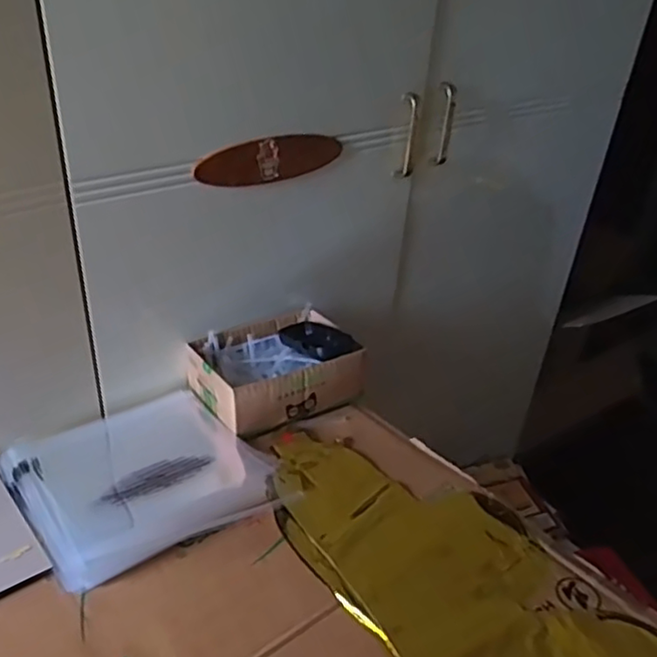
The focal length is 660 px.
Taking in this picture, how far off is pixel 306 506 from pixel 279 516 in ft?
0.108

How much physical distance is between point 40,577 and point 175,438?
0.889 feet

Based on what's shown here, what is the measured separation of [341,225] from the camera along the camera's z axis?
924 millimetres

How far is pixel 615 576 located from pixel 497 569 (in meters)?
0.556

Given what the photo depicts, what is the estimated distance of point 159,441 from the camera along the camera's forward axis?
81.0 centimetres

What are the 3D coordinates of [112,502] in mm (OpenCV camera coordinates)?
(-219, 176, 639)

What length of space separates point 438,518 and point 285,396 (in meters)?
0.219

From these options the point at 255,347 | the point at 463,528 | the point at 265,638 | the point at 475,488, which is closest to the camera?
the point at 265,638

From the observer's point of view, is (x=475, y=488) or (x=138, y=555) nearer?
(x=138, y=555)

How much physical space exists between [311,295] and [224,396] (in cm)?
26.1

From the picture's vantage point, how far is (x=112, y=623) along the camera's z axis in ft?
1.742

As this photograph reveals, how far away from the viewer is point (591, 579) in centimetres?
63.8

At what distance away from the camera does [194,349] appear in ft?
2.603

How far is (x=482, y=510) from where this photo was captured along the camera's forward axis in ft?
2.258

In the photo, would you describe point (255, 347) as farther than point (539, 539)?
Yes

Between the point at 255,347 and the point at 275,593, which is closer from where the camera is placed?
the point at 275,593

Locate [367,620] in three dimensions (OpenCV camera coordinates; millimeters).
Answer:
(33, 254, 560)

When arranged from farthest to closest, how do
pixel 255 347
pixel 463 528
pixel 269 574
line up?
pixel 255 347, pixel 463 528, pixel 269 574

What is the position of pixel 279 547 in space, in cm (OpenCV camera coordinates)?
(-4.8, 21.2, 62.0)

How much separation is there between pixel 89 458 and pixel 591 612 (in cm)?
55.9

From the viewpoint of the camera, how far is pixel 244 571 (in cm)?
59.4

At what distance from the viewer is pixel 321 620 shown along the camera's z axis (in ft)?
1.820

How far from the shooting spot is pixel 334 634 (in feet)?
1.795
